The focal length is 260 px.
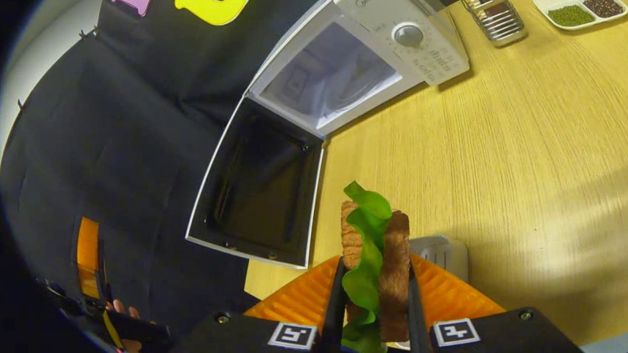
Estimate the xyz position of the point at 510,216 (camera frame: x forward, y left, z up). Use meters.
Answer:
(0.204, -0.198, -0.055)

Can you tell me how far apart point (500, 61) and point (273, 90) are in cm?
44.3

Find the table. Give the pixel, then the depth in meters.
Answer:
[576,124], 0.155 meters

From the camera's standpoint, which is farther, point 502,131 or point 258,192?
point 258,192

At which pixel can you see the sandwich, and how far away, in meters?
[374, 261], 0.118 meters

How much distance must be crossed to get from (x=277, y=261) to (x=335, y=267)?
32.0 centimetres

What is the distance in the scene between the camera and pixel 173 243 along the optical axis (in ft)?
3.649

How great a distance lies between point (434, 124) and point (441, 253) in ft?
0.772

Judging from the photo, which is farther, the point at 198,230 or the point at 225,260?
the point at 225,260

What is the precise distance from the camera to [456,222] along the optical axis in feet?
0.848

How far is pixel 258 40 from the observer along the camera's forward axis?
0.714m

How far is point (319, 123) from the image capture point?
22.24 inches

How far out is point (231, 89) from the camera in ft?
3.132

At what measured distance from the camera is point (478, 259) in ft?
0.712

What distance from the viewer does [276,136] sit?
51.7 centimetres

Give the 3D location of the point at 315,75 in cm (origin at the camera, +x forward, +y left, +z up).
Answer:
(51.5, 0.4, 24.6)

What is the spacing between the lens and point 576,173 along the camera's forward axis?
0.150 meters

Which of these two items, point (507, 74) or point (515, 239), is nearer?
point (515, 239)

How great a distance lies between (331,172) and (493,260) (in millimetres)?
374
